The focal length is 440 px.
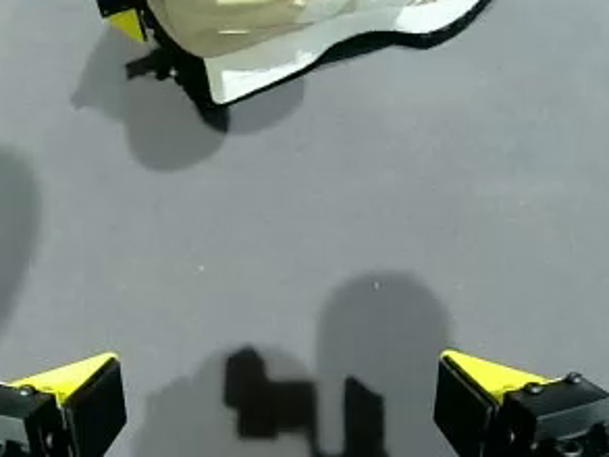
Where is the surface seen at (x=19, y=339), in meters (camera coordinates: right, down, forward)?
(-0.180, 0.074, 0.233)

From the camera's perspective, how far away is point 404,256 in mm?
250

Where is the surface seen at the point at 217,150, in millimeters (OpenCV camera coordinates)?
(-55, -49, 271)

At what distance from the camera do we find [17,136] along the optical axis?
27.7 centimetres

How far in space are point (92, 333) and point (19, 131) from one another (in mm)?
167

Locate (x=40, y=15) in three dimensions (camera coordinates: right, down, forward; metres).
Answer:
(-0.239, -0.192, 0.314)

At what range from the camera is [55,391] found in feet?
0.260

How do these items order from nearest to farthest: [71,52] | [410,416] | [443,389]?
1. [443,389]
2. [410,416]
3. [71,52]

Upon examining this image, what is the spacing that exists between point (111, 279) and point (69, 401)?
0.181 metres

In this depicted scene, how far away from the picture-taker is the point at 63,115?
281 millimetres

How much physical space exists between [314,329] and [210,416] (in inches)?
2.98

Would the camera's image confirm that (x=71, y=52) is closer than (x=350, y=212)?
No

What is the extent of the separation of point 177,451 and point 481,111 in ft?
0.940

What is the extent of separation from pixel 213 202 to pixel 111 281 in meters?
0.079

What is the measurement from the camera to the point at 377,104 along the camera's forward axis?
280 millimetres

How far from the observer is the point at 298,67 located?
271mm

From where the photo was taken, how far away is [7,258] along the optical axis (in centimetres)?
24.9

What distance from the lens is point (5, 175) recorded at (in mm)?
268

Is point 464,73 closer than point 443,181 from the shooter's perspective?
No

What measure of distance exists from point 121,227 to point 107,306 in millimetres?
50

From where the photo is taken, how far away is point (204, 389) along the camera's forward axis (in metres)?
0.229

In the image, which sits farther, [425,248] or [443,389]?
[425,248]

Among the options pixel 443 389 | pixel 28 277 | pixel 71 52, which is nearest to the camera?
pixel 443 389
